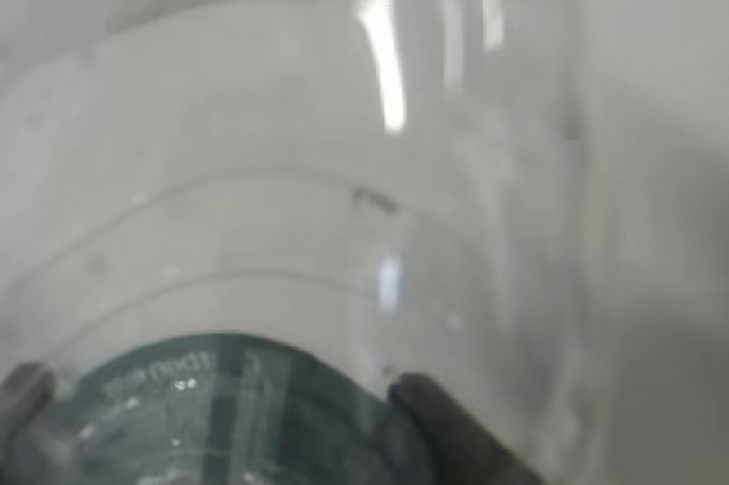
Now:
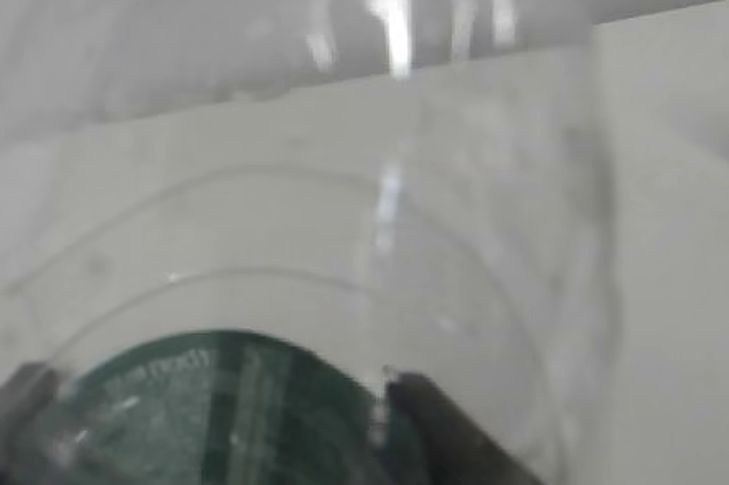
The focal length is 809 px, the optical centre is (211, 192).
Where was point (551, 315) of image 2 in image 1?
[467, 225]
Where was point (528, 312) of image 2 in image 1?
[448, 224]
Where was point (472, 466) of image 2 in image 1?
on the gripper
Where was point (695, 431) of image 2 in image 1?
[572, 325]
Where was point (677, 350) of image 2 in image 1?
[568, 250]
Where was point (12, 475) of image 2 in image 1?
on the gripper
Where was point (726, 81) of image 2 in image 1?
out of view
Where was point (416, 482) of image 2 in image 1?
on the gripper
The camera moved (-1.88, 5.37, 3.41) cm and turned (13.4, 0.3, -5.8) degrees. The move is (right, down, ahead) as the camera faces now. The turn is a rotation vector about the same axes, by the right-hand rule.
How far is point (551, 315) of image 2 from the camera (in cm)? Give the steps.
In image 1: (467, 225)
Lens distortion: small
With the camera's turn undone = (467, 225) rotated by (-13.4, -0.3, 5.8) degrees = (458, 447)
Disparity in y = 447 − 315 = 132 px
Pixels from centre = 447 − 192 = 255 px
Depth = (focal length × move down − pixels from centre × move ahead) / disparity = (809 × 5.37 − 255 × 3.41) / 132 = (4344.33 − 869.55) / 132 = 3474.78 / 132 = 26.3 cm
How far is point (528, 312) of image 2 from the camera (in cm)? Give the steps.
In image 1: (448, 224)
Lens distortion: small
With the camera's turn undone = (448, 224) rotated by (-13.4, -0.3, 5.8) degrees = (439, 443)
Disparity in y = 443 − 312 = 131 px
Pixels from centre = 443 − 192 = 251 px
Depth = (focal length × move down − pixels from centre × move ahead) / disparity = (809 × 5.37 − 251 × 3.41) / 131 = (4344.33 − 855.91) / 131 = 3488.42 / 131 = 26.6 cm
